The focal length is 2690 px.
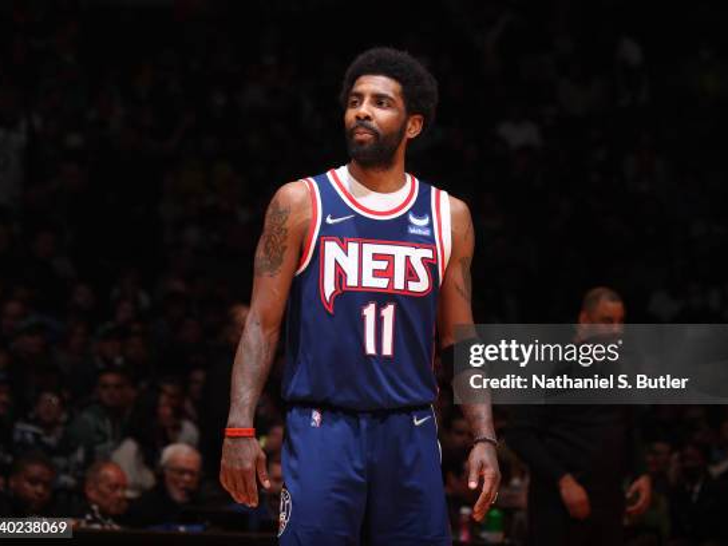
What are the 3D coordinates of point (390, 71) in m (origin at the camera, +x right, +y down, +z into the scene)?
(0.08, -0.63, 8.42)

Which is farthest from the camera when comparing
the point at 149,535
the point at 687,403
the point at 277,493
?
the point at 687,403

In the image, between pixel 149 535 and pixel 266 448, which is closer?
pixel 149 535

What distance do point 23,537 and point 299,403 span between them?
4687 mm

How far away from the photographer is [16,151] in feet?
71.5

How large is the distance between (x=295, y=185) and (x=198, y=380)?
34.0 feet

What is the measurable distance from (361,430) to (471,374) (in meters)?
0.66

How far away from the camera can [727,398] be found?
18186mm

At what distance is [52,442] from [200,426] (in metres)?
1.09

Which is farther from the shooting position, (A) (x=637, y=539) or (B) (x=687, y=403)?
(B) (x=687, y=403)

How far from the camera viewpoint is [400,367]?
8.15 metres

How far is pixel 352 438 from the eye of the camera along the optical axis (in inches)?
314

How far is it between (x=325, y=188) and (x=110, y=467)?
661 cm

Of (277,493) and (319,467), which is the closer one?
(319,467)

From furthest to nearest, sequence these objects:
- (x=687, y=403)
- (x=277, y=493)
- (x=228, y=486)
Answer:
(x=687, y=403)
(x=277, y=493)
(x=228, y=486)

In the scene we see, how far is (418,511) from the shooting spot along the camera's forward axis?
26.2 feet

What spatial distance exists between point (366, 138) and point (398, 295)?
0.51 meters

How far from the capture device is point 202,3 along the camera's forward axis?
87.8 ft

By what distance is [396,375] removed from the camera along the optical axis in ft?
26.6

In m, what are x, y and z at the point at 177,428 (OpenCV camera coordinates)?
(-1.23, 1.02, 17.70)

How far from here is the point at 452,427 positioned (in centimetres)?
1753

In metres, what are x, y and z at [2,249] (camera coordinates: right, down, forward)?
(-2.76, -0.18, 20.51)

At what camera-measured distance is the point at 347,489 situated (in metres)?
7.86
